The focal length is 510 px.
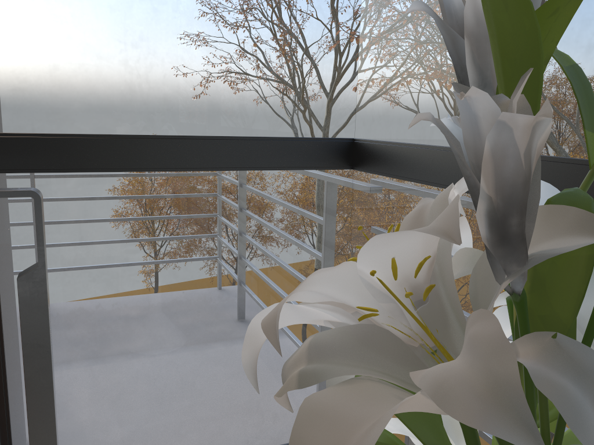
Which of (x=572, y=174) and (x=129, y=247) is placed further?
(x=129, y=247)

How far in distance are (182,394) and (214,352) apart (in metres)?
0.83

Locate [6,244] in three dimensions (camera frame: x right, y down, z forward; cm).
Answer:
(-291, 27, 515)

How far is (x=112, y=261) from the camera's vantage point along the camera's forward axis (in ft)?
11.4

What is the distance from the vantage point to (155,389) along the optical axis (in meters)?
5.88

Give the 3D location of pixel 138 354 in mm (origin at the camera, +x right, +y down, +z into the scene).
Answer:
(-1888, 1644, 6143)

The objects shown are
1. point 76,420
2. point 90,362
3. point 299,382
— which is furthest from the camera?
point 90,362

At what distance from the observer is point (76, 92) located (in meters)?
3.41

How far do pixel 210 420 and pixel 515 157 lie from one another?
6.09 meters

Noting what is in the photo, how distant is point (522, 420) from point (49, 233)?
357cm

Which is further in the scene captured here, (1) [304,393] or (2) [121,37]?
(1) [304,393]

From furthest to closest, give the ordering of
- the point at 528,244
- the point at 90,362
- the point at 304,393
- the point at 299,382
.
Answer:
1. the point at 304,393
2. the point at 90,362
3. the point at 299,382
4. the point at 528,244

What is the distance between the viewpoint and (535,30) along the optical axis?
0.28 m

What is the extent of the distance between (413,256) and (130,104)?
3559 millimetres

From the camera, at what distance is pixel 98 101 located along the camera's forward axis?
3516 mm

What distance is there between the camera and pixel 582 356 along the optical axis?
0.70ft

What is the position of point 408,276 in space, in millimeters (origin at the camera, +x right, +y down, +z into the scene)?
(69, 37, 322)

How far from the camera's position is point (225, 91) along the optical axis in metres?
3.88

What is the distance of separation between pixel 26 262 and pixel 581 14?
3.58 m

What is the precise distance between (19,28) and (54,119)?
62 cm

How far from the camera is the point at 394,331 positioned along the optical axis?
0.34m

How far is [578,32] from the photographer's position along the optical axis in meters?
2.89

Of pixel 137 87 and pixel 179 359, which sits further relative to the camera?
pixel 179 359
